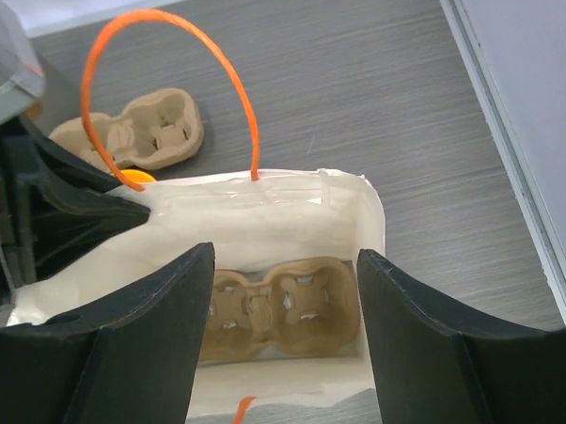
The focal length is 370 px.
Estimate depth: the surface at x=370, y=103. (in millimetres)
515
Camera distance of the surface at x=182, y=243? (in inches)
11.6
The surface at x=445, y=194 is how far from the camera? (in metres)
0.466
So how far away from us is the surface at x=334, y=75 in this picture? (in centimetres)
53.6
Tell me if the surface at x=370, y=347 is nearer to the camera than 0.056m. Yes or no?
No
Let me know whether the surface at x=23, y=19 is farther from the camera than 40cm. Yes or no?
Yes
